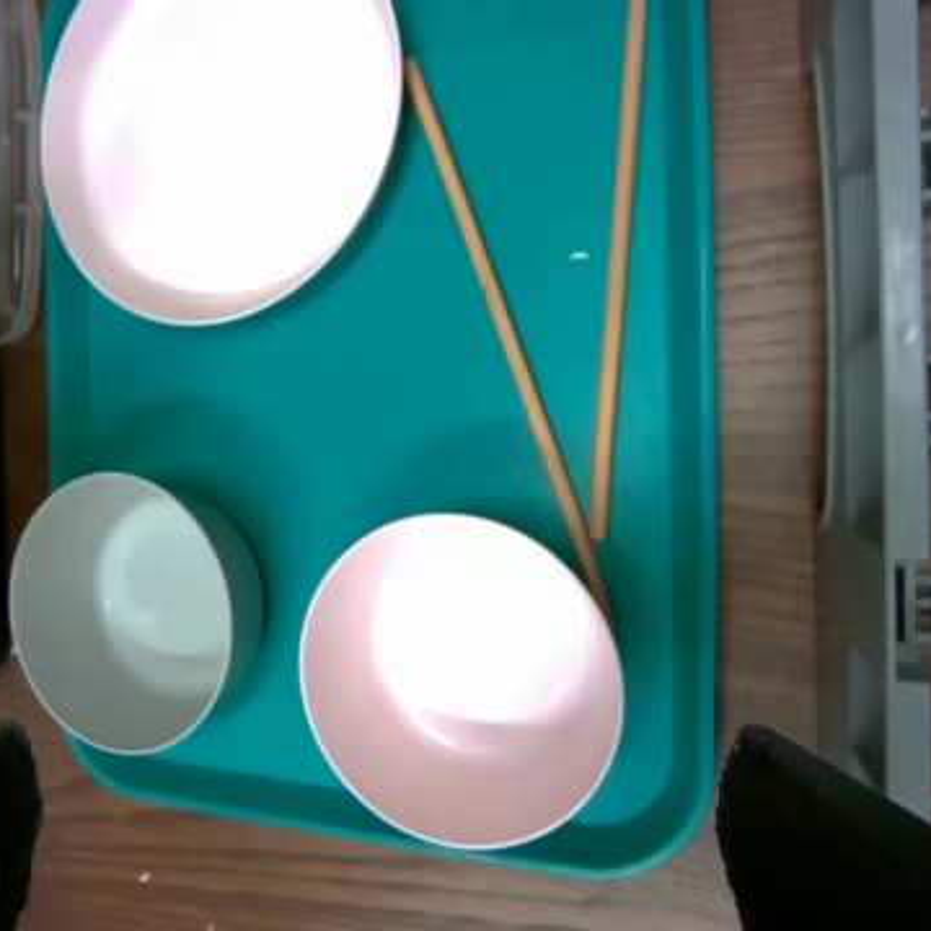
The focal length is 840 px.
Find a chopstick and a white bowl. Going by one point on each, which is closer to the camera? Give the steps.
Chopstick: at (415, 73), depth ≈ 34.2 cm
White bowl: at (133, 580), depth ≈ 40.6 cm
Depths: 34.2 < 40.6
Closer: chopstick
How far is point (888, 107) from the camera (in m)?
0.197
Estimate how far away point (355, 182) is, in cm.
35.4
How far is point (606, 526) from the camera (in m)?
0.317
